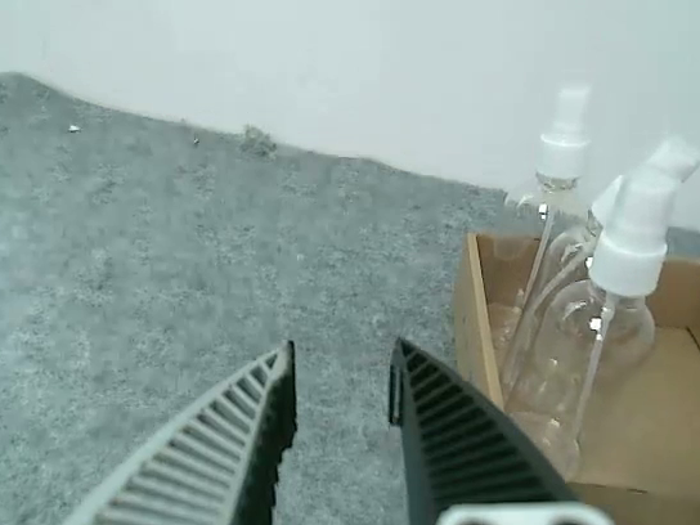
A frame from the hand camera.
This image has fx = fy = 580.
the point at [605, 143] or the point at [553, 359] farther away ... The point at [605, 143]
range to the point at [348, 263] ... 32.9cm
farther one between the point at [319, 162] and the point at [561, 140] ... The point at [319, 162]
